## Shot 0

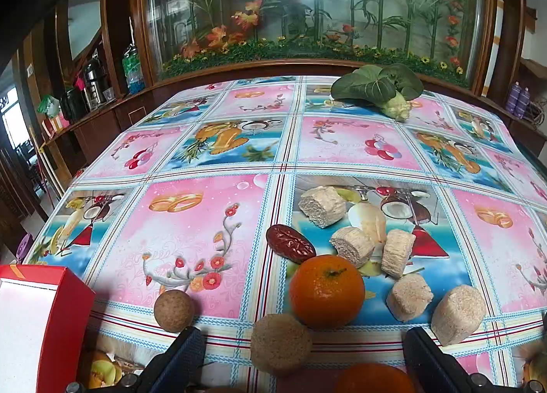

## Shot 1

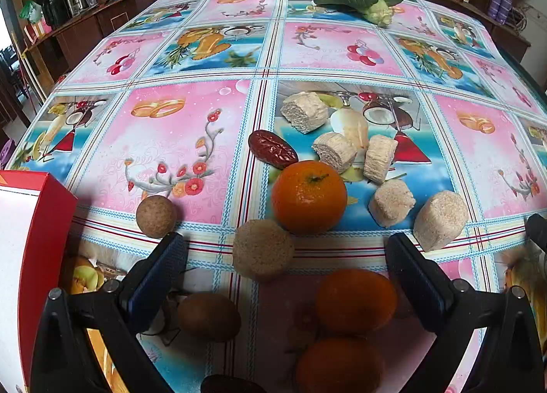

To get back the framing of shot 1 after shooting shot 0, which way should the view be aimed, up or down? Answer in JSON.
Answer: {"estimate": "down"}
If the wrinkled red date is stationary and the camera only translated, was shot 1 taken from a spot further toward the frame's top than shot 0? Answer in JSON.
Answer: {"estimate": "no"}
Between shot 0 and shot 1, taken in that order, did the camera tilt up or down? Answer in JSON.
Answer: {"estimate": "down"}
